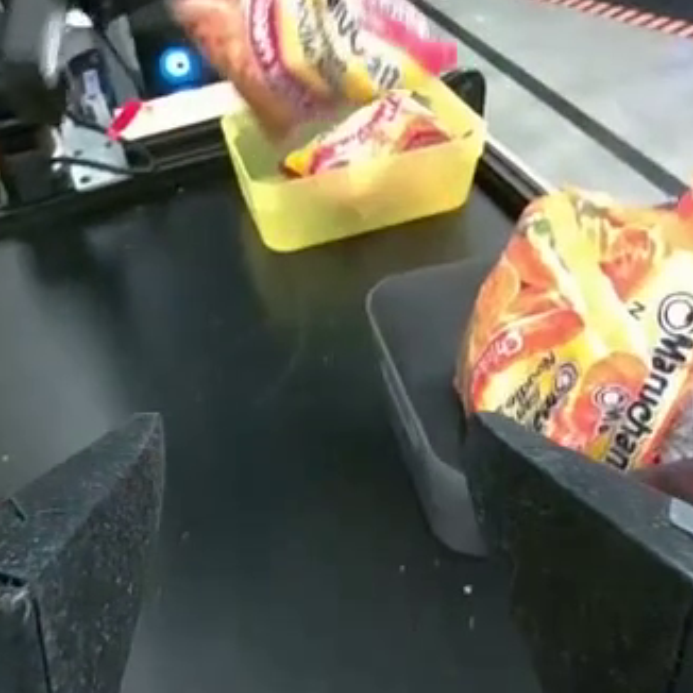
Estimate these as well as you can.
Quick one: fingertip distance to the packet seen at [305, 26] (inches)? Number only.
10.4
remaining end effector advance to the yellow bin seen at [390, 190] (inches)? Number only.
16.7
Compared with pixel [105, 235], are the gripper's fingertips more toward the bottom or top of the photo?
bottom
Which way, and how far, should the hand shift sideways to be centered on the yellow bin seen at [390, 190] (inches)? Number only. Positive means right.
3.2
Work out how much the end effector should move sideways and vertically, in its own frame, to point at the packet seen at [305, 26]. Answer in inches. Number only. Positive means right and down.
[0.3, -2.9]
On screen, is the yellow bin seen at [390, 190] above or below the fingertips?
above
